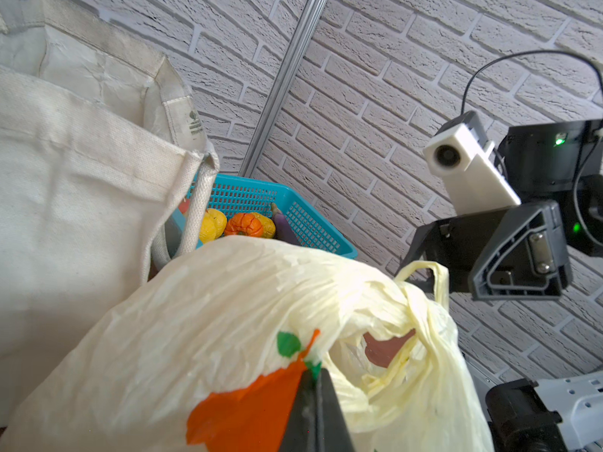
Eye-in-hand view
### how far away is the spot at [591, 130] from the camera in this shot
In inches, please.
About 7.9 inches from the camera.

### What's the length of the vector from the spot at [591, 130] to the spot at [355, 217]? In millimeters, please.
roughly 535 millimeters

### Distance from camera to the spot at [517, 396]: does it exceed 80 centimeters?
no

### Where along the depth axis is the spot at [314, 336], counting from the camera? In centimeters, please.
About 8.6 centimeters from the camera.

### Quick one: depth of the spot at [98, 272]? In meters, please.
Around 0.178 meters.

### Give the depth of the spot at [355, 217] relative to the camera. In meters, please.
Looks like 0.726 meters.

